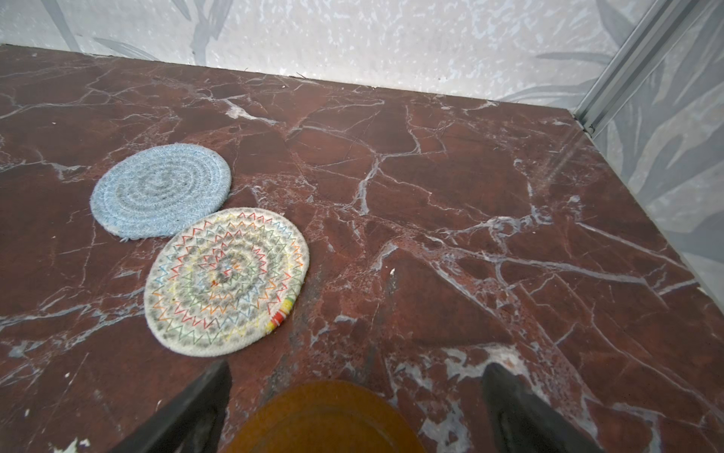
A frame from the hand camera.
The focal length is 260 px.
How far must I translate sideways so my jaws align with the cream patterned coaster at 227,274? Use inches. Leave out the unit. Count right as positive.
-3.3

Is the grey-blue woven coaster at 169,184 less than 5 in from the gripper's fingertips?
no

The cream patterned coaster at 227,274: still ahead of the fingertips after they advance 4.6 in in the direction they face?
no

